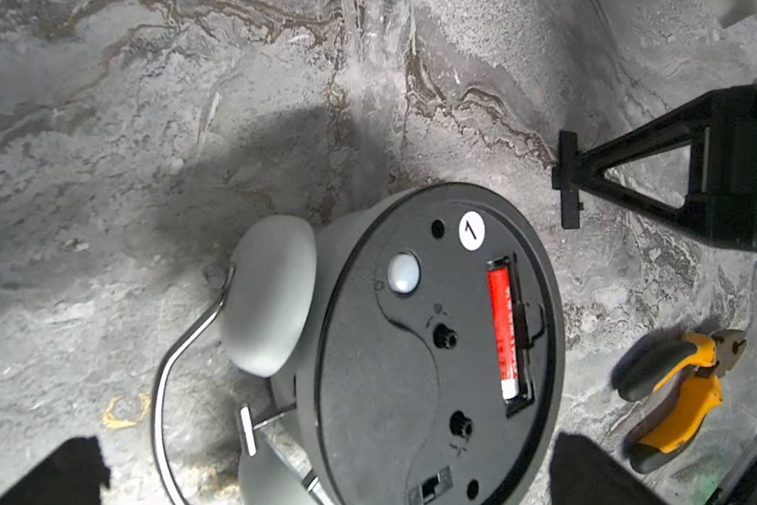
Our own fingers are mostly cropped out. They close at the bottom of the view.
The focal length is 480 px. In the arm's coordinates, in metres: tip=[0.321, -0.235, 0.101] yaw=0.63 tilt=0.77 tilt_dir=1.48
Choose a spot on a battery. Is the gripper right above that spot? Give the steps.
Battery: pixel (505, 336)
Going straight down, the gripper lands at: (197, 366)
Offset right in the picture: about 0.102 m
Offset up in the picture: about 0.007 m
Picture right, in the arm's axes = (cos(yaw), sin(yaw)) = (cos(0.63), sin(0.63)) = (0.808, 0.589)
Picture up, in the arm's axes = (-sin(yaw), cos(yaw)) = (-0.589, 0.808)
Move = offset right * picture right + offset up * picture up = 0.102 * (0.808, 0.589) + 0.007 * (-0.589, 0.808) = (0.078, 0.066) m
Target = tip + move = (0.321, -0.235) + (0.078, 0.066) = (0.399, -0.169) m
Distance to move = sqrt(0.078^2 + 0.066^2) = 0.102 m
Lined up (within 0.02 m)? 0.102 >= 0.02, so no
